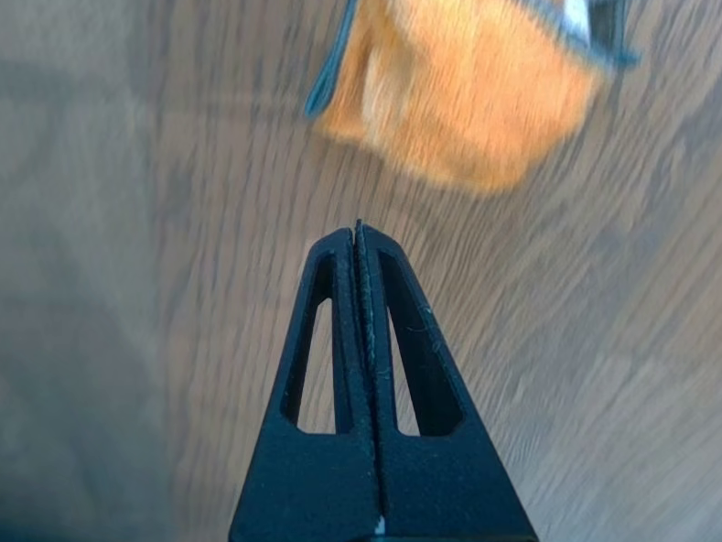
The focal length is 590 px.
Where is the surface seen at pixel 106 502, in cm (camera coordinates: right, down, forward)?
(-19.7, 17.8, 43.4)

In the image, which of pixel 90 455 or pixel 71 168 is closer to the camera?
pixel 71 168

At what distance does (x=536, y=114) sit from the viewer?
0.168 m

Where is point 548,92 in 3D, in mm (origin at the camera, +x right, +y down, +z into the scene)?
(50, -48, 164)

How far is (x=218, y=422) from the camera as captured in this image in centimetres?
38.3

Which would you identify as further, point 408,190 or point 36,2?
point 408,190

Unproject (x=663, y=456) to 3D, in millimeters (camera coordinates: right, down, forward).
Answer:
(202, 124, 413)

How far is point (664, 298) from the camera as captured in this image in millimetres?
329

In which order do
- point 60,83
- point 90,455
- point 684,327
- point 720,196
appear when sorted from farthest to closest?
point 90,455
point 684,327
point 720,196
point 60,83

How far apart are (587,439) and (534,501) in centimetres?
7.6

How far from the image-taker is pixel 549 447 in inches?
16.13

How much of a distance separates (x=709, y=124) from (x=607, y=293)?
0.099 m

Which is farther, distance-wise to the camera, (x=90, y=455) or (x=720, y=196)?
(x=90, y=455)

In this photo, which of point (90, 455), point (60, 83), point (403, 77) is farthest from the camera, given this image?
point (90, 455)

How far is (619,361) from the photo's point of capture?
360 mm

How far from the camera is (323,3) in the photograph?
229 millimetres

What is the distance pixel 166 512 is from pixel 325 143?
0.334 m

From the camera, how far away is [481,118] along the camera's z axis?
166 millimetres

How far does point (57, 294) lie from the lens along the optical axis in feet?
1.018

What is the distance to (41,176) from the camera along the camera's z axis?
0.874 feet

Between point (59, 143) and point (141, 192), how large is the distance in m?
0.042

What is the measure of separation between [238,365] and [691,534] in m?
0.379

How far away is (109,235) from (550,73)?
22.3 cm
